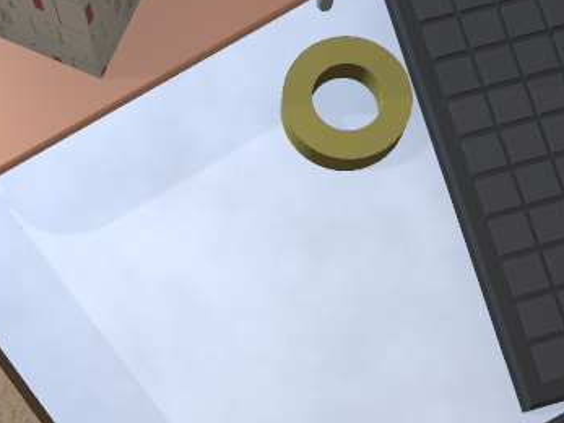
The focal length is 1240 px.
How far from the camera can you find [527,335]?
21.08 inches

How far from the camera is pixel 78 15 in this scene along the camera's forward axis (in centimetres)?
43.5

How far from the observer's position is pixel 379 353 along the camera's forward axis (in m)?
0.546

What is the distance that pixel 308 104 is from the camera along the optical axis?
0.553m
